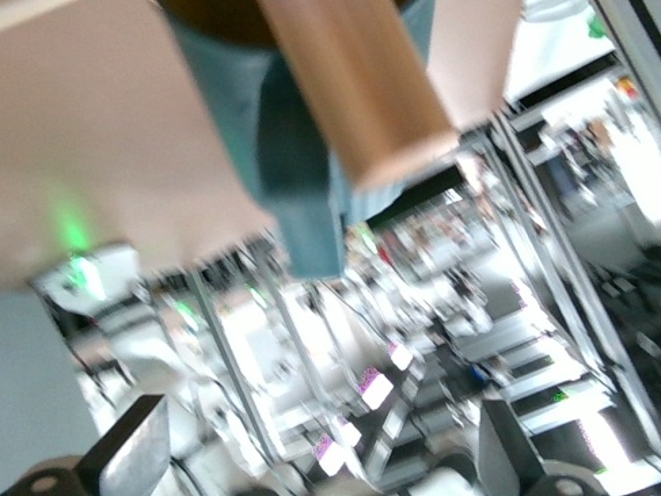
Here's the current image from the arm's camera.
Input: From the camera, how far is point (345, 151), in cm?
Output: 10.2
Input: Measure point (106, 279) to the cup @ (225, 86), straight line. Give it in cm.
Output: 113.9
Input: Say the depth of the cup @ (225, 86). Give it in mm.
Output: 132
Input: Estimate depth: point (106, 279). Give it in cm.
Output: 116.9
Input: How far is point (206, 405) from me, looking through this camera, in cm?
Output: 121.8
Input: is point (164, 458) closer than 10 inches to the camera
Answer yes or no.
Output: Yes.
